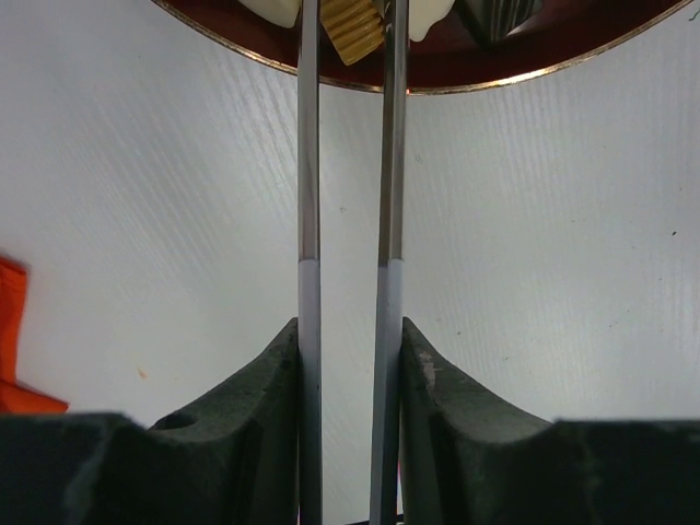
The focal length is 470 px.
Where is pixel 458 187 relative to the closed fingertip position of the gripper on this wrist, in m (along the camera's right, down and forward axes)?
(0.051, -0.055, 0.075)

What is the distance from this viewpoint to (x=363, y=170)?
8.67 inches

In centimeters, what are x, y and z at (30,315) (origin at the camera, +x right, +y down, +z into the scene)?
(-18.0, 3.0, 26.6)

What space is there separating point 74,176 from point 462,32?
7.21 inches

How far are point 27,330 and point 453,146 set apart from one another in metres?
0.256

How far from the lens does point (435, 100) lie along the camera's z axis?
20.3 cm

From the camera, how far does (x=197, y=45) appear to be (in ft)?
0.630

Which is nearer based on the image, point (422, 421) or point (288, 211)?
point (422, 421)

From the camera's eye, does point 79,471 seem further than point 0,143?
No

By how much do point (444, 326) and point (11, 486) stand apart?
0.251m

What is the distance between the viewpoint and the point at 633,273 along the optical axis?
250 millimetres

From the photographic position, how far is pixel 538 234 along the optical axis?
0.780 feet

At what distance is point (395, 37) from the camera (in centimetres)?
11.5

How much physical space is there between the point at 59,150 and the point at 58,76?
0.034 meters

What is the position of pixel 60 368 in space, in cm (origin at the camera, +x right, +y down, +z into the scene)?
(-17.6, 6.4, 28.8)

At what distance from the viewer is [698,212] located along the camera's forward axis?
23.1 centimetres

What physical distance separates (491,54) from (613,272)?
141mm

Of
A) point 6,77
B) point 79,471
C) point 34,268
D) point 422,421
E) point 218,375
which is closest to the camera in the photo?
point 79,471

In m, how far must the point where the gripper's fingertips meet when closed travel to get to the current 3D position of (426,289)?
0.114

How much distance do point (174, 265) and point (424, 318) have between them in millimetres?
139

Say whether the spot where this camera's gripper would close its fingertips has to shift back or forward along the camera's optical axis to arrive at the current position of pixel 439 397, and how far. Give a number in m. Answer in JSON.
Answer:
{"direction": "back", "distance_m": 0.066}

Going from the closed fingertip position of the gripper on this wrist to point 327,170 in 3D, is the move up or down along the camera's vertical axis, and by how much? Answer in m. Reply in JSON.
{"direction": "up", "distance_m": 0.062}

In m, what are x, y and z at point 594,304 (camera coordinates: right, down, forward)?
(0.137, 0.024, 0.261)

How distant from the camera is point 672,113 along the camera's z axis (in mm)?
205

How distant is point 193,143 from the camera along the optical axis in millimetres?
214

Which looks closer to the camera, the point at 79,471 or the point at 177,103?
the point at 79,471

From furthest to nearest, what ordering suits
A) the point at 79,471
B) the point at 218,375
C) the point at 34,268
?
the point at 218,375, the point at 34,268, the point at 79,471
